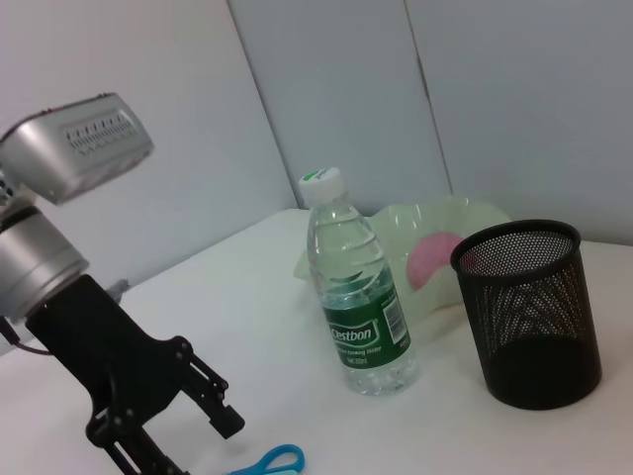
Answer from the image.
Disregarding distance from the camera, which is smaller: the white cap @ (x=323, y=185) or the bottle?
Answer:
the white cap
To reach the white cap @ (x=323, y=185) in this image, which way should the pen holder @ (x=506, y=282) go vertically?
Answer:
up
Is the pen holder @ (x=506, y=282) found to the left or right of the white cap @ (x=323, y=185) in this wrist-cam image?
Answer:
right
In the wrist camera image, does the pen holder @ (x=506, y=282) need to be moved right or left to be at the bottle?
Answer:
left
